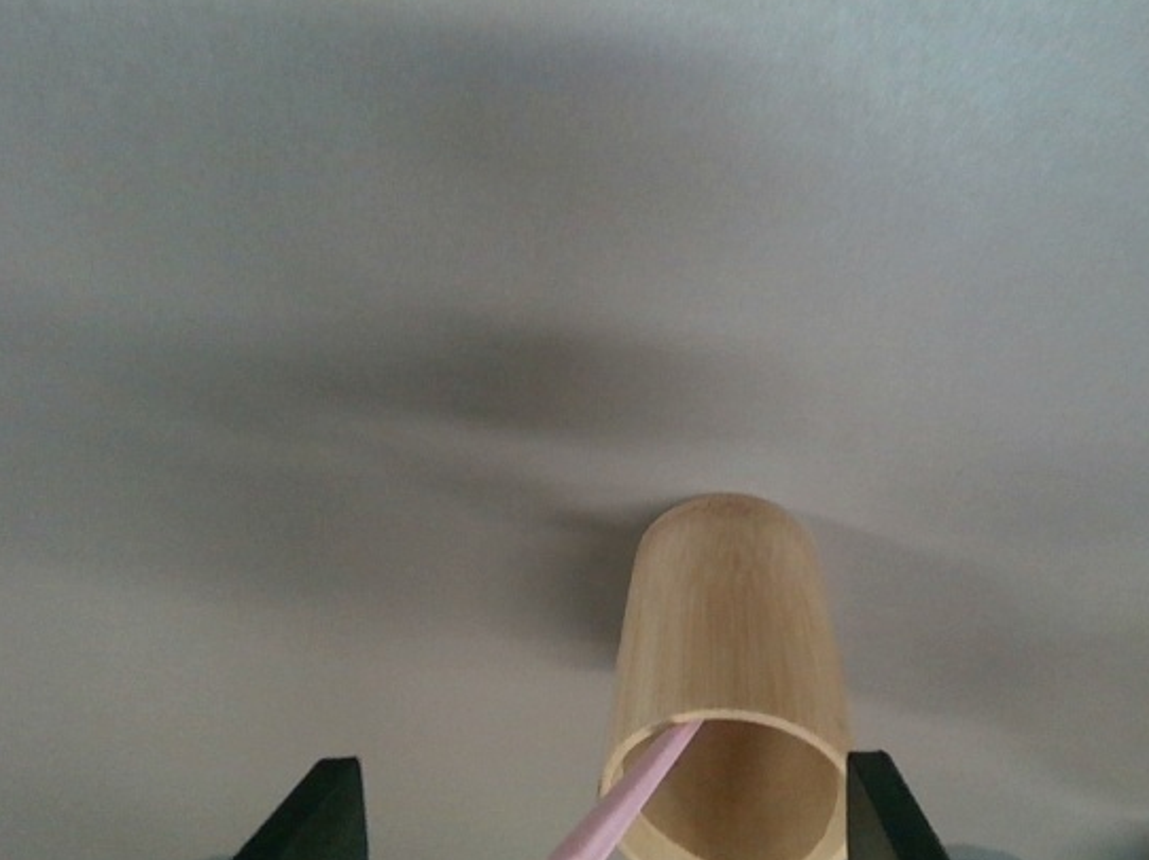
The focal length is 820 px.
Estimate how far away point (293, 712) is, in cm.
40.7
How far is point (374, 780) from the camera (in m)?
0.427
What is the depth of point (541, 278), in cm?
29.6
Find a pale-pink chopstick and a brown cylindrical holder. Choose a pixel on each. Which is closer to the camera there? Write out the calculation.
Pale-pink chopstick: pixel (617, 820), depth ≈ 17.0 cm
Brown cylindrical holder: pixel (726, 687), depth ≈ 23.5 cm
Compare the depths: 17.0 < 23.5
Answer: pale-pink chopstick
